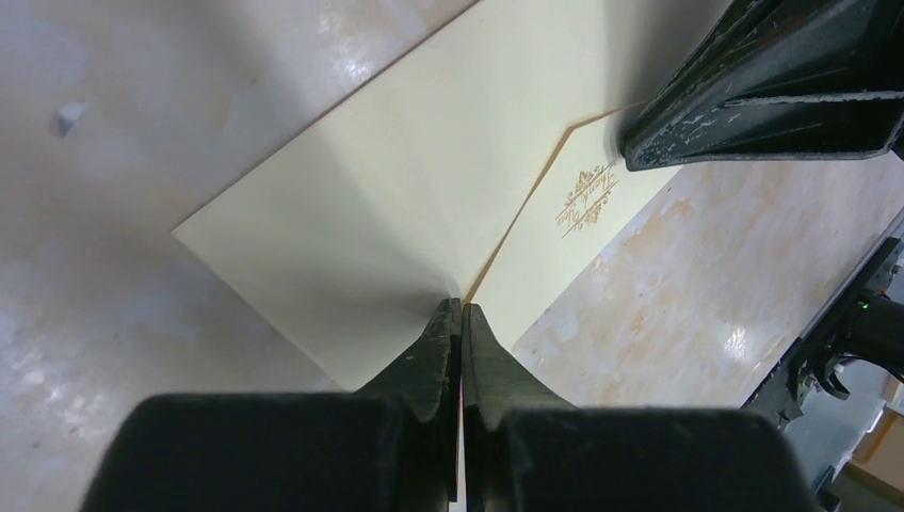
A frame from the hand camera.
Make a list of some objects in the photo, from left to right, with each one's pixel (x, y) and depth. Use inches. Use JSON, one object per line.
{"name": "cream paper envelope", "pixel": [393, 203], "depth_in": 5.1}
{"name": "cream paper envelope", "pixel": [586, 193], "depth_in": 7.0}

